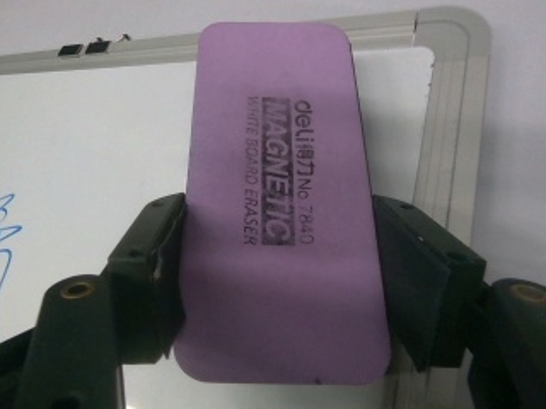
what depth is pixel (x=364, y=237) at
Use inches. 3.6 in
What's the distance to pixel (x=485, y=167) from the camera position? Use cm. 13.0 cm
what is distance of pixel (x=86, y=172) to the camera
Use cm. 18.1 cm
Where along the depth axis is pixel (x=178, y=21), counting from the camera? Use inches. 8.5 in
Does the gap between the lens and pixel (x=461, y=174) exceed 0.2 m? No
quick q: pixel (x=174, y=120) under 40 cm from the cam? Yes
